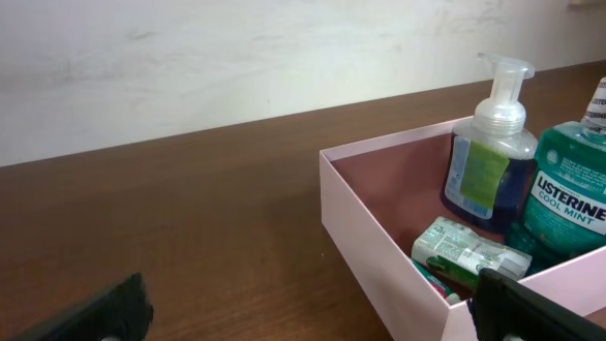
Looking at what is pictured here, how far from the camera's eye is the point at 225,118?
620mm

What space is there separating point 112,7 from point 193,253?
1.260 feet

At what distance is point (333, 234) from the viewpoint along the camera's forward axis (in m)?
0.35

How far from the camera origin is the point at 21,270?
35.3 cm

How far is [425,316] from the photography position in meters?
0.20

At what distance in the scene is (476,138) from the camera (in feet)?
1.02

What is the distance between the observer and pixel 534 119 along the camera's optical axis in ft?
1.87

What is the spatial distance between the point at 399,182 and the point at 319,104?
325 millimetres

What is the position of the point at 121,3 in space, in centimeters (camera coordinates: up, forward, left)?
(24.2, 49.0, 26.3)

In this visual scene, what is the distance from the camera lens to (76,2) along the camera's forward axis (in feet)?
1.56

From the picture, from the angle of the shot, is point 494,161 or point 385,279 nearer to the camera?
point 385,279

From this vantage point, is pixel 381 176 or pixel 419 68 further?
pixel 419 68

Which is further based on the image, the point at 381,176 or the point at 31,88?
the point at 31,88

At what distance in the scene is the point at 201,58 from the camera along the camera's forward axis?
1.828ft

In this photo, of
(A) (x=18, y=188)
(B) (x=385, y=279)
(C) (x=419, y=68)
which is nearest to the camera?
(B) (x=385, y=279)

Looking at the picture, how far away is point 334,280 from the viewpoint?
1.025ft

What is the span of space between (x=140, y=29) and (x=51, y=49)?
0.412ft

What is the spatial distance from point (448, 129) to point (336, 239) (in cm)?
17.2

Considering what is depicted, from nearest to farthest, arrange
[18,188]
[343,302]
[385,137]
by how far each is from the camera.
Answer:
[343,302]
[385,137]
[18,188]

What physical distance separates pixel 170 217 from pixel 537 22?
2.734 feet

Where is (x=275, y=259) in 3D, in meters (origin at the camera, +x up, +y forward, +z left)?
(-0.090, 0.340, 0.027)

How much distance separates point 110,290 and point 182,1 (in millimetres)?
531

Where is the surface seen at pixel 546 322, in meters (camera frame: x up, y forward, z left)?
(-0.030, 0.065, -0.048)
